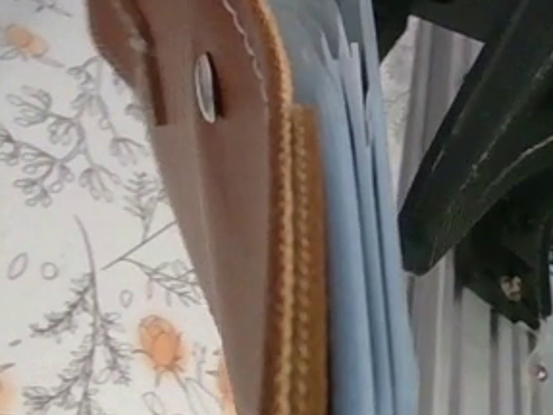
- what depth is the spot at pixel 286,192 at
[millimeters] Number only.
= 79
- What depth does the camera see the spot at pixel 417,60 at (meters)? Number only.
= 0.566
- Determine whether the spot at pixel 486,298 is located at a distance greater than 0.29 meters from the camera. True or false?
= true
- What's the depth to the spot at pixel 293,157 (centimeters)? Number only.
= 8.1
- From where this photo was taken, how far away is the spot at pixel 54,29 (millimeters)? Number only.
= 352
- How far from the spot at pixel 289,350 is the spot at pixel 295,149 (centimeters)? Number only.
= 2.1
